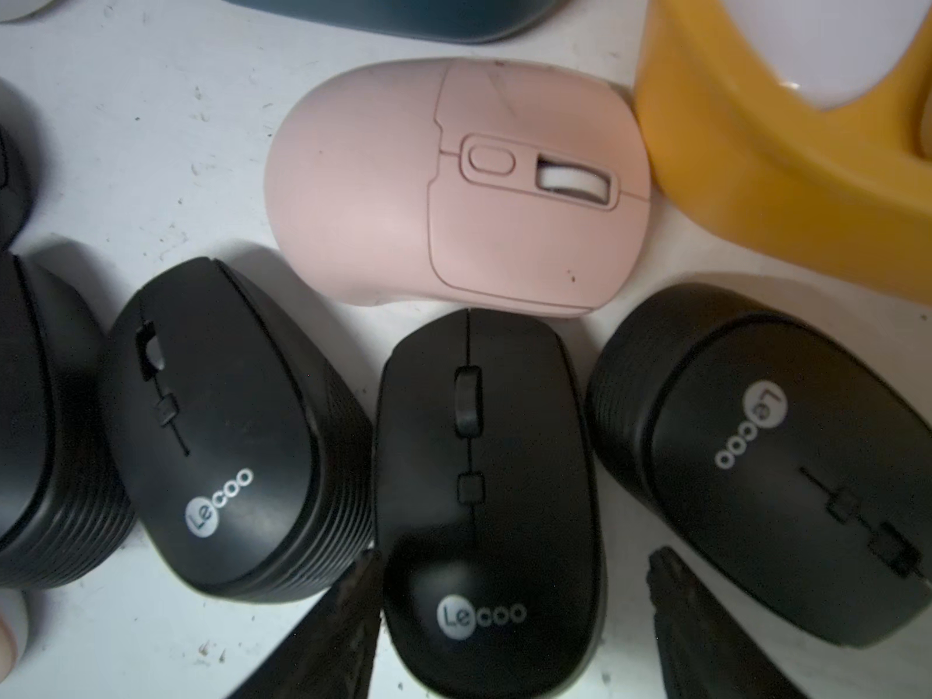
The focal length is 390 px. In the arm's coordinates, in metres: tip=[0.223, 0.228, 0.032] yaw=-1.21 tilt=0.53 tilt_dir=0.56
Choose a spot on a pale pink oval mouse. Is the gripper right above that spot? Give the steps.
Pale pink oval mouse: pixel (460, 187)
Spot straight below the gripper: (521, 568)
Gap right in the image ~ -0.013 m
Gap up in the image ~ 0.083 m
Image right, in the arm's axes = (cos(yaw), sin(yaw)) = (cos(-1.21), sin(-1.21)) = (0.353, -0.936)
Image up, in the arm's axes = (-sin(yaw), cos(yaw)) = (0.936, 0.353)
Move = gap right * image right + gap up * image up = -0.013 * (0.353, -0.936) + 0.083 * (0.936, 0.353) = (0.073, 0.041) m
New position = tip + move = (0.223, 0.228) + (0.073, 0.041) = (0.296, 0.269) m
Distance to move = sqrt(0.073**2 + 0.041**2) = 0.084 m
Lined up (within 0.02 m)? 0.084 >= 0.02, so no
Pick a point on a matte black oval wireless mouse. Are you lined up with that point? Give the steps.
Matte black oval wireless mouse: pixel (483, 459)
Spot straight below the gripper: (521, 568)
Gap right in the image ~ -0.009 m
Gap up in the image ~ 0.025 m
Image right, in the arm's axes = (cos(yaw), sin(yaw)) = (cos(-1.21), sin(-1.21)) = (0.353, -0.936)
Image up, in the arm's axes = (-sin(yaw), cos(yaw)) = (0.936, 0.353)
Move = gap right * image right + gap up * image up = -0.009 * (0.353, -0.936) + 0.025 * (0.936, 0.353) = (0.020, 0.017) m
New position = tip + move = (0.223, 0.228) + (0.020, 0.017) = (0.243, 0.245) m
Distance to move = sqrt(0.020**2 + 0.017**2) = 0.026 m
Lined up (within 0.02 m)? 0.026 >= 0.02, so no
